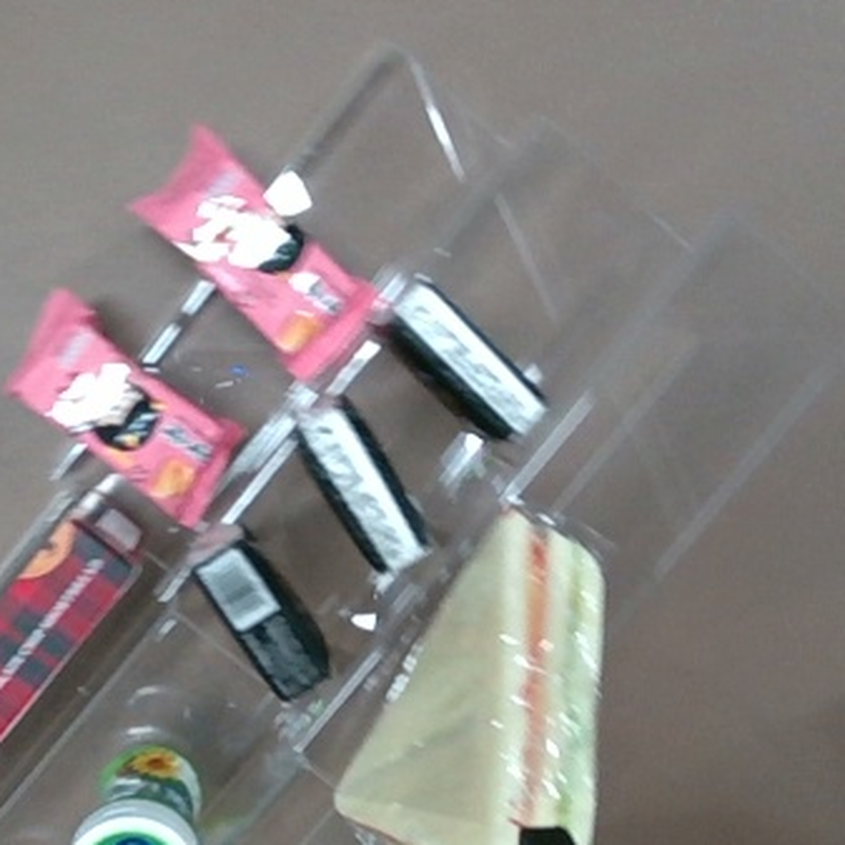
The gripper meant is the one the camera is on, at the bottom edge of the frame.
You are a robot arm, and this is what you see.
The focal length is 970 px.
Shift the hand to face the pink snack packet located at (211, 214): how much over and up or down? left by 3.6 cm, then up by 15.2 cm
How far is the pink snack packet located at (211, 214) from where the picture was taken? 46.1 cm
